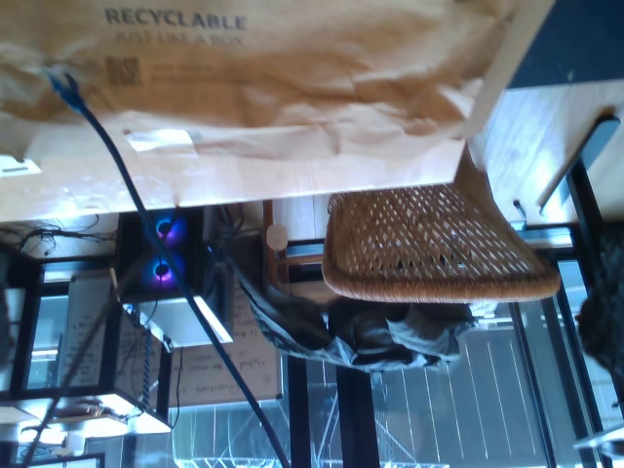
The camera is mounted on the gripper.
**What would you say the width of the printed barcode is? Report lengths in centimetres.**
2.3 centimeters

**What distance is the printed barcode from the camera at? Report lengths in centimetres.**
43.3 centimeters

